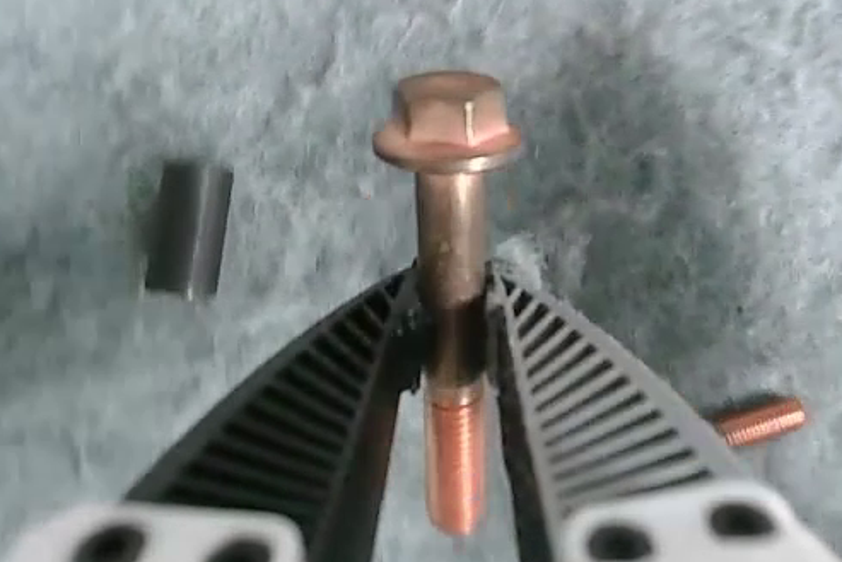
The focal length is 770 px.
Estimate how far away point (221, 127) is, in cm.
22.9
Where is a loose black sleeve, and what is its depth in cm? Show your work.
Position in the image: (192, 229)
Opposite edges: (177, 294), (197, 159)
Apparent span = sqrt((197 - 177)^2 + (294 - 159)^2) = 136 px
Real span ≈ 3.9 cm
Distance from the camera = focal length * real span / apparent span = 770 * 3.9 / 136 = 22.1 cm
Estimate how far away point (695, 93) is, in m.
0.245
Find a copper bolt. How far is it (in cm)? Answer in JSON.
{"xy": [450, 192], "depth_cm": 11.4}
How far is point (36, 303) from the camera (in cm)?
21.4
